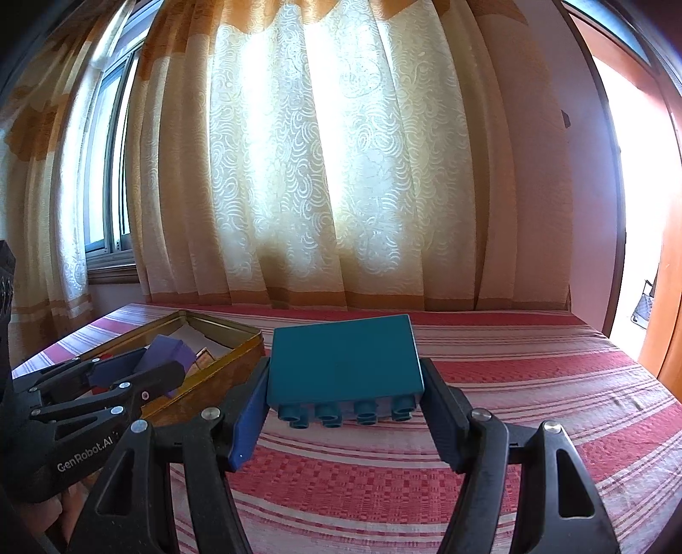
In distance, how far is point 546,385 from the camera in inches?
9.30

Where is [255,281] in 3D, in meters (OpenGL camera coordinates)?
(-0.181, 0.025, -0.518)

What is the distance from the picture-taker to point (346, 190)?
1.483ft

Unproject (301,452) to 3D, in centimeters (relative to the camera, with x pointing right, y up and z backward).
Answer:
(-3.6, -13.5, -19.0)

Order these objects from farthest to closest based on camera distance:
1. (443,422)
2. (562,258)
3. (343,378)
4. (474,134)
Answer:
(562,258) → (474,134) → (343,378) → (443,422)

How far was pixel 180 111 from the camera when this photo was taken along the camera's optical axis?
0.40 m

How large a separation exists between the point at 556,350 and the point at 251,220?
61.3 centimetres

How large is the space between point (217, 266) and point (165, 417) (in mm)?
403

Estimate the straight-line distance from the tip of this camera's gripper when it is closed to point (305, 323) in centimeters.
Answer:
34.5

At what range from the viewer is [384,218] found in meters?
0.44

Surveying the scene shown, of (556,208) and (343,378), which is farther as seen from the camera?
(556,208)

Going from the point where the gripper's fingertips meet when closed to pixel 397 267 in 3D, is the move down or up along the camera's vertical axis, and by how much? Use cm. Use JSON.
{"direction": "up", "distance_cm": 8.3}

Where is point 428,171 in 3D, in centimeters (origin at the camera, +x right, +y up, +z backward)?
(15.5, 22.5, -42.7)

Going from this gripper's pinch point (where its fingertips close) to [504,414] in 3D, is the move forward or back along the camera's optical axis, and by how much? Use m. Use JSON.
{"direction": "forward", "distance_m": 0.080}

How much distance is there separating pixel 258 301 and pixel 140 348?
0.39 m

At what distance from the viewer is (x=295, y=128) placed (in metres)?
0.40

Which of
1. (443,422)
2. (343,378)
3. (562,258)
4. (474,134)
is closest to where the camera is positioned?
(443,422)

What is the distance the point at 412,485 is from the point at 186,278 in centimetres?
60.4

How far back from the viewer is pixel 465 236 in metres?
0.43

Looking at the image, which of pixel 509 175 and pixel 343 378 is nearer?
pixel 343 378

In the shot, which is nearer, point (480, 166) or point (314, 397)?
point (314, 397)

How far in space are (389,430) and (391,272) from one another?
1.026 feet

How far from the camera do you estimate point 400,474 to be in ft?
0.54

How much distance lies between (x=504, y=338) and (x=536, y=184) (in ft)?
0.99

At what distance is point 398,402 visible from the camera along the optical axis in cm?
9.5

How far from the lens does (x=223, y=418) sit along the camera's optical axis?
0.238 ft

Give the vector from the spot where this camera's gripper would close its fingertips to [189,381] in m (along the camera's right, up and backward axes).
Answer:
(-0.145, -0.046, -0.075)
